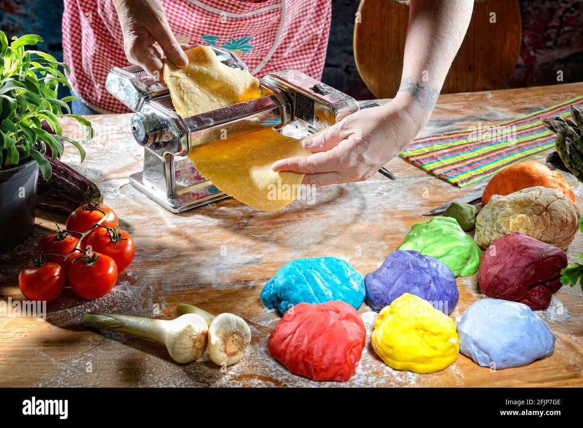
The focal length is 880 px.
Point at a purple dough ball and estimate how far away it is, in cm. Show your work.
Pixel: (412, 281)
Endpoints: (364, 278), (455, 283)
Apparent size = √((455 - 364)² + (283 - 278)²) = 91 px
True size ≈ 9.7 cm
Distance from the camera = focal length × true size / apparent size = 880 × 9.7 / 91 = 93.8 cm
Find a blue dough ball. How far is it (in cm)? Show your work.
Pixel: (314, 284)
Endpoints: (261, 290), (363, 279)
Apparent size = √((363 - 261)² + (290 - 279)²) = 103 px
True size ≈ 10.9 cm
Distance from the camera = focal length × true size / apparent size = 880 × 10.9 / 103 = 93.1 cm
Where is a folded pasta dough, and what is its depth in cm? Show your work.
Pixel: (238, 152)
Endpoints: (186, 52), (281, 208)
Apparent size = √((281 - 186)² + (208 - 52)²) = 183 px
True size ≈ 22.4 cm
Distance from the camera = focal length × true size / apparent size = 880 × 22.4 / 183 = 107.7 cm
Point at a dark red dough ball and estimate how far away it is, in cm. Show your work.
Pixel: (320, 340)
Endpoints: (268, 342), (364, 339)
Apparent size = √((364 - 268)² + (342 - 339)²) = 96 px
True size ≈ 9.3 cm
Distance from the camera = focal length × true size / apparent size = 880 × 9.3 / 96 = 85.3 cm
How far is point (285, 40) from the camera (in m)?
1.43
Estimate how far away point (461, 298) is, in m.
0.96
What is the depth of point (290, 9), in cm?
139.5
